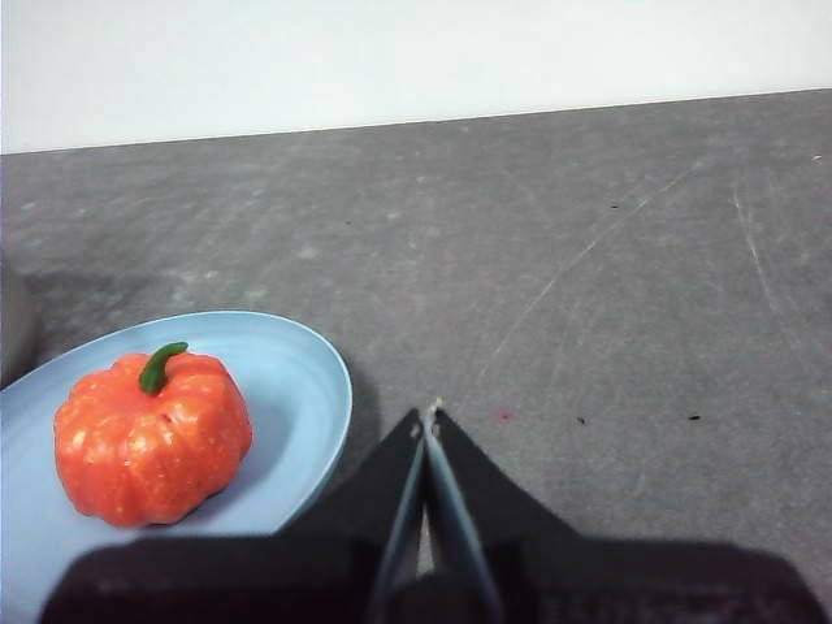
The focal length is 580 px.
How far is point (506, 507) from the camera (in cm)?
8.6
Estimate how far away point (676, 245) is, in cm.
41.9
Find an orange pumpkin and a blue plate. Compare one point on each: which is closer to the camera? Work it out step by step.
Orange pumpkin: at (146, 447), depth ≈ 23.1 cm
Blue plate: at (290, 376), depth ≈ 33.3 cm
Depths: 23.1 < 33.3
Answer: orange pumpkin
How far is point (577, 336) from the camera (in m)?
0.34
